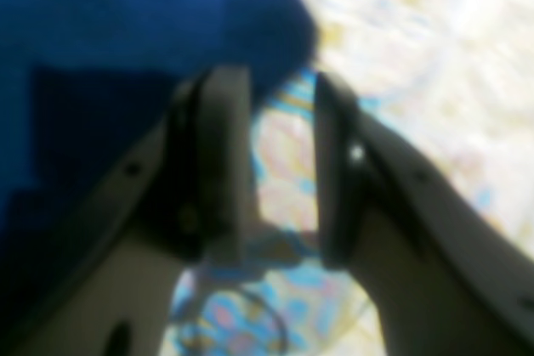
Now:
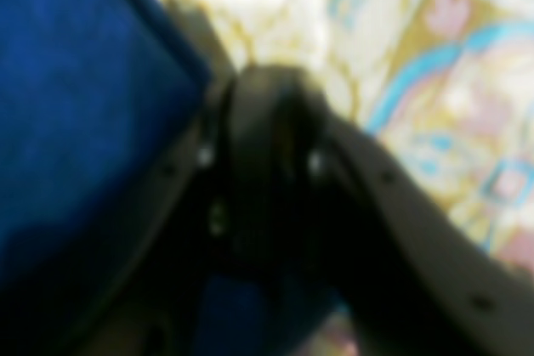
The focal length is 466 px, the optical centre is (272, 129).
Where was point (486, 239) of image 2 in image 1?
[373, 53]
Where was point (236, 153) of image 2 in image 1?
moved
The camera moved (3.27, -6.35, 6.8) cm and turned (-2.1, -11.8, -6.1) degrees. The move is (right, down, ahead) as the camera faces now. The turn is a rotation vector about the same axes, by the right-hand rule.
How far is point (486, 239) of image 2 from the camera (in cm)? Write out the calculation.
Same point in image 1: (373, 53)
Lens distortion: small
Without the rotation = (373, 53) rotated by (2.1, 11.8, 6.1) degrees = (490, 47)
Parallax in y = 47 − 239 = -192 px
Pixels from centre = 47 − 129 = -82 px
Depth = (focal length × move down − pixels from centre × move ahead) / parallax = (466 × (-6.35) − (-82) × 6.8) / (-192) = (-2959.1 − (-557.6)) / (-192) = -2401.5 / (-192) = 12.5 cm
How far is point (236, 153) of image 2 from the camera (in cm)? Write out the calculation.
Same point in image 1: it moved, so can't triangulate
Estimated depth ≈ 9.2 cm
